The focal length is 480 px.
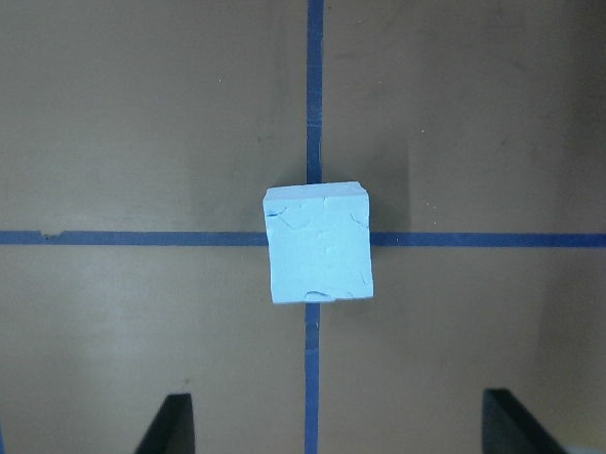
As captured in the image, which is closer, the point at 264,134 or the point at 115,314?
the point at 264,134

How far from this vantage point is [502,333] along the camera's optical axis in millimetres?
346

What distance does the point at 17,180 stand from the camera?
321mm

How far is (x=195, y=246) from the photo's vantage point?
33.2 centimetres

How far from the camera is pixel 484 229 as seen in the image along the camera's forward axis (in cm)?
32.8

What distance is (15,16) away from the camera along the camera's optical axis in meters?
0.299

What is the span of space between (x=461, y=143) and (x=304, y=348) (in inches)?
7.12

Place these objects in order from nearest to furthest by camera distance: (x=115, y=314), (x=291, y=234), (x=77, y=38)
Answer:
1. (x=291, y=234)
2. (x=77, y=38)
3. (x=115, y=314)

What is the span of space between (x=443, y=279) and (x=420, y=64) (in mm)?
146

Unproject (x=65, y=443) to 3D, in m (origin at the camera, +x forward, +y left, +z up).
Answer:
(0.367, 0.185, -0.169)

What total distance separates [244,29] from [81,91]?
0.113m

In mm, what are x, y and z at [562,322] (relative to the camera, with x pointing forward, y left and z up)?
(343, -187, -69)

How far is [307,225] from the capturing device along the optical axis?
10.55 inches

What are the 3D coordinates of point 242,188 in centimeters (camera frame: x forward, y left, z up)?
(32.3, 4.1, 2.6)

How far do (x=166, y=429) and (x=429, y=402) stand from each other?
28.1 centimetres

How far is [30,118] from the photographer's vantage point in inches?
12.29

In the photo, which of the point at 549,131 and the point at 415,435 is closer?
the point at 549,131

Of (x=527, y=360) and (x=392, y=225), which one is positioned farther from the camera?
(x=527, y=360)

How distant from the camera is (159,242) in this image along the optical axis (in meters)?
0.331

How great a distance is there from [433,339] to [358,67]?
0.649 feet

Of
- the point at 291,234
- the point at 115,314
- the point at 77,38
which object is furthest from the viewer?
the point at 115,314

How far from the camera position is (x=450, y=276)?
33.6cm

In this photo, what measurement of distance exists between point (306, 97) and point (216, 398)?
0.749 ft
